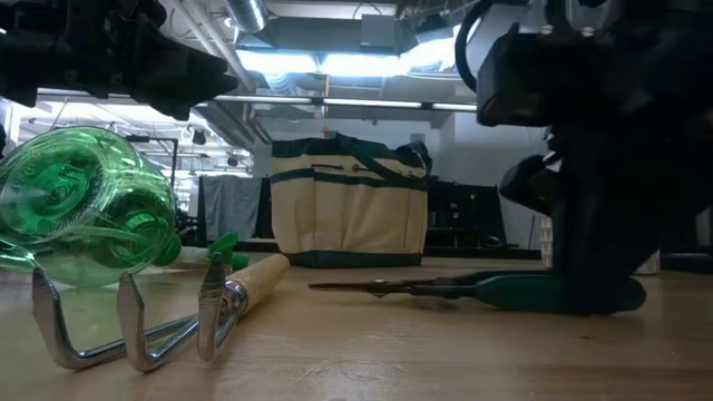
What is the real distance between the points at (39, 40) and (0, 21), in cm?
5.4
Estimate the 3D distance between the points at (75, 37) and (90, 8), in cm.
2.5
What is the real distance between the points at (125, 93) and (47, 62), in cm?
6.6
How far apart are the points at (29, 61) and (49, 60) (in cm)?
1.9
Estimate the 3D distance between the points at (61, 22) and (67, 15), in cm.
1.1
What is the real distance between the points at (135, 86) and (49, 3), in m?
0.100
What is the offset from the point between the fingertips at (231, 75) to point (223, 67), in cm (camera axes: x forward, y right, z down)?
-2.3, 0.0, 0.0
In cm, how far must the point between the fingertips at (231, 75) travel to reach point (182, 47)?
5.1
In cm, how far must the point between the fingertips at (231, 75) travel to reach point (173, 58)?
5.5
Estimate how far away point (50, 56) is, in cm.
33.9
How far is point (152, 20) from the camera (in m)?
0.386
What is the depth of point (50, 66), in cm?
34.2
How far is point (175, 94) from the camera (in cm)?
39.6
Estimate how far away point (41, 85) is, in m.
0.360
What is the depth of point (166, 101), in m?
0.410
